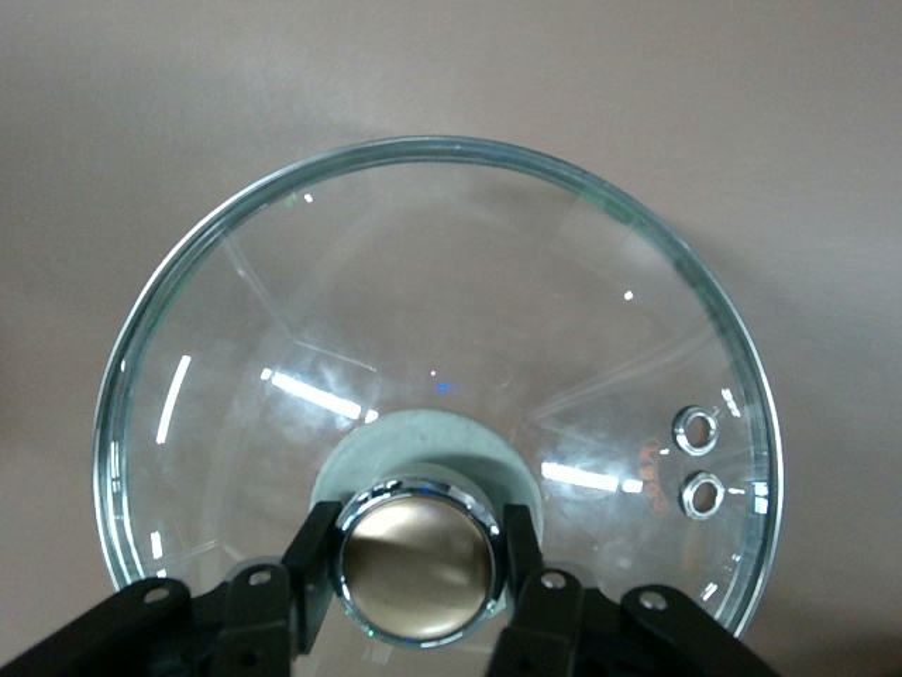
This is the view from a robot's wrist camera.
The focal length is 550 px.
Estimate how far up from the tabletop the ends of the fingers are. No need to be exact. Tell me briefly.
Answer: I'd estimate 15 cm.
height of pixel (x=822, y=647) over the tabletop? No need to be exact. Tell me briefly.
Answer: It's 0 cm up.
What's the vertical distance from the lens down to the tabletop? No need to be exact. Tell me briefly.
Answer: The camera is at 30 cm.
